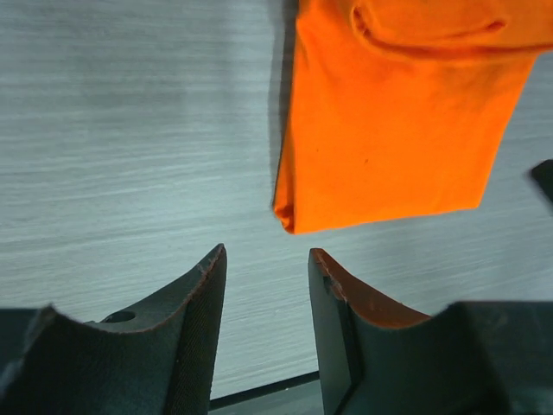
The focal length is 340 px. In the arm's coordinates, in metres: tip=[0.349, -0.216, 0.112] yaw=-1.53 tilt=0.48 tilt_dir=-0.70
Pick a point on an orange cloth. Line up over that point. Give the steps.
Orange cloth: at (408, 86)
Going straight down, the gripper lands at: (222, 166)
Error right in the picture: about 0.133 m
Error up in the picture: about 0.047 m
Picture right, in the arm's axes = (cos(yaw), sin(yaw)) = (cos(-1.53), sin(-1.53)) = (0.041, -0.999)
Picture up, in the arm's axes = (-sin(yaw), cos(yaw)) = (0.999, 0.041)
Move = error right * picture right + error up * picture up = 0.133 * (0.041, -0.999) + 0.047 * (0.999, 0.041) = (0.052, -0.131) m
New position = tip + move = (0.349, -0.216) + (0.052, -0.131) = (0.401, -0.347) m
Distance to move = sqrt(0.052^2 + (-0.131)^2) = 0.141 m
Lined up to begin with (within 0.02 m)? 0.141 >= 0.02, so no
